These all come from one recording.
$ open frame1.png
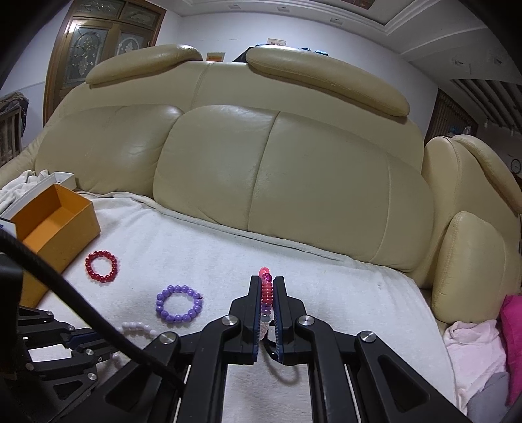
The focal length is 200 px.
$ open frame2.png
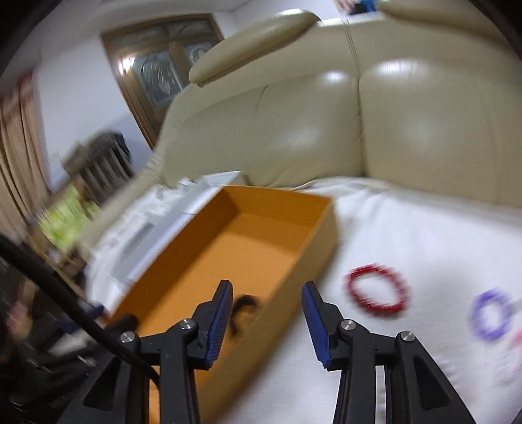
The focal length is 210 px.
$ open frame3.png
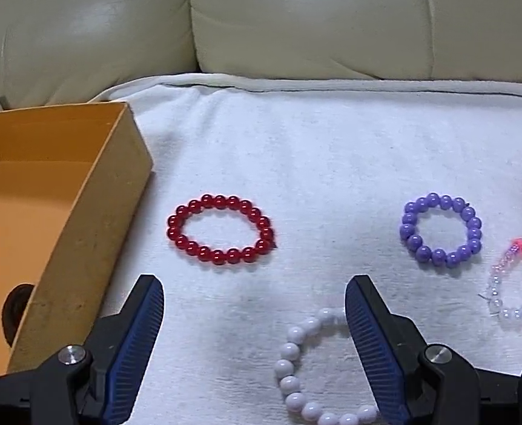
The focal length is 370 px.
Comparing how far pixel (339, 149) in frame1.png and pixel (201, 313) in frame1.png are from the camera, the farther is pixel (339, 149) in frame1.png.
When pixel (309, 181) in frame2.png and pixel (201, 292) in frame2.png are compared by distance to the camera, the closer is pixel (201, 292) in frame2.png.
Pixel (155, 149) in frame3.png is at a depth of 297 millimetres.
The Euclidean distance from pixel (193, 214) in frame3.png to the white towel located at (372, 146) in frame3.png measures 142 millimetres.
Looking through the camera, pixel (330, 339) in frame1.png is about 63 millimetres away.
